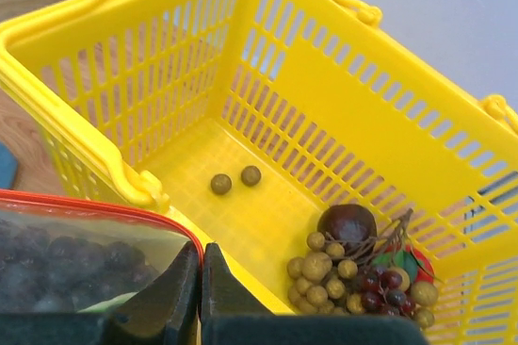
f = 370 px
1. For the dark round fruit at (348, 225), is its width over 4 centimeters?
Yes
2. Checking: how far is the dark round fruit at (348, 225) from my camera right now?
The dark round fruit at (348, 225) sits about 0.449 meters away.
